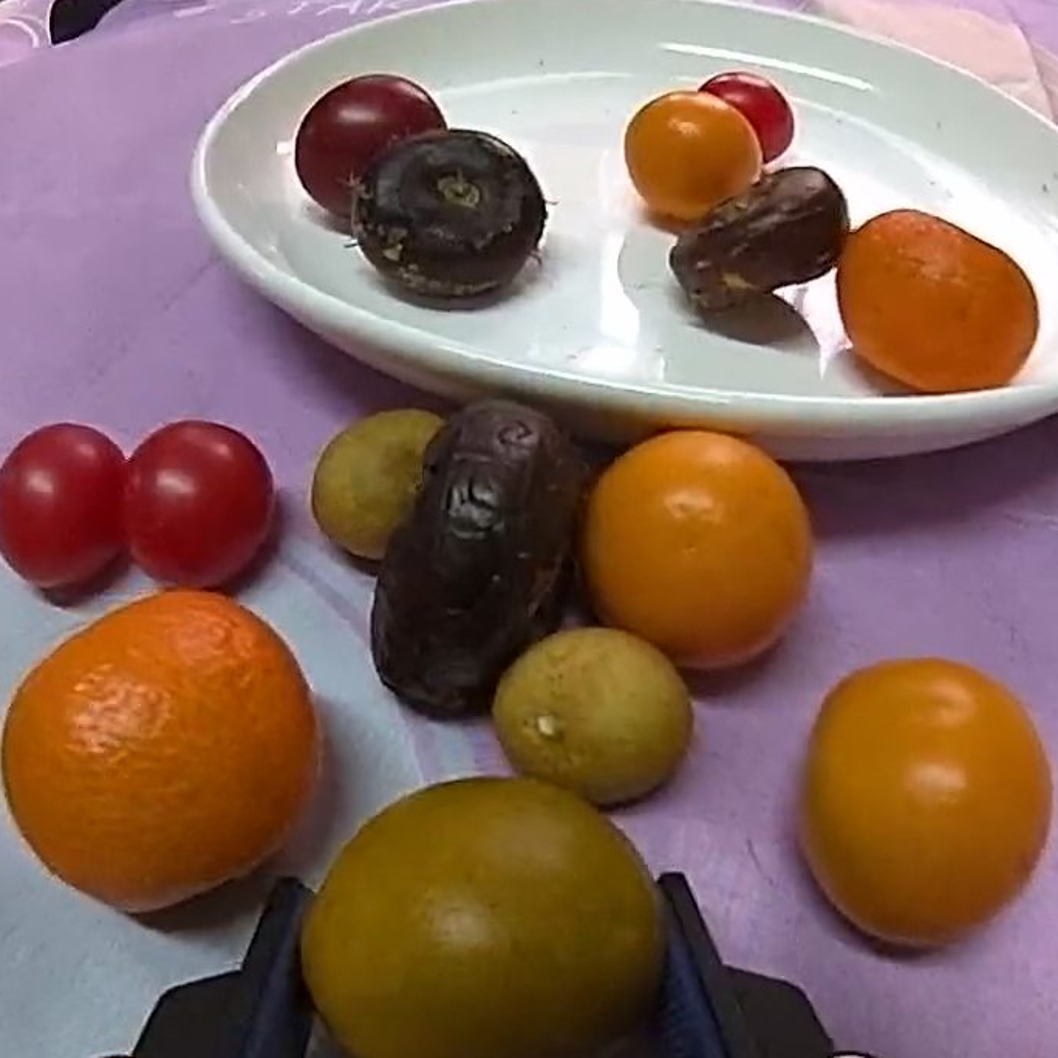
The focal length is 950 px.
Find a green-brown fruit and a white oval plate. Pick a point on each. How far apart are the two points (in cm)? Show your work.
Green-brown fruit: at (486, 938), depth ≈ 9.3 cm
White oval plate: at (1017, 189), depth ≈ 23.3 cm
Gap in the image plane ≈ 23.7 cm
Depth gap = 23.3 - 9.3 = 14.0 cm
Distance = √(gap in the image plane² + depth gap²) = √(23.7² + 14.0²) = 27.5 cm
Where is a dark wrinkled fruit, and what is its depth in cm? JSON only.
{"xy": [478, 566], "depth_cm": 12.6}
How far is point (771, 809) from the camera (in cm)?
13.7
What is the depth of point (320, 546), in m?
0.172
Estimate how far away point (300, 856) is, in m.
0.137
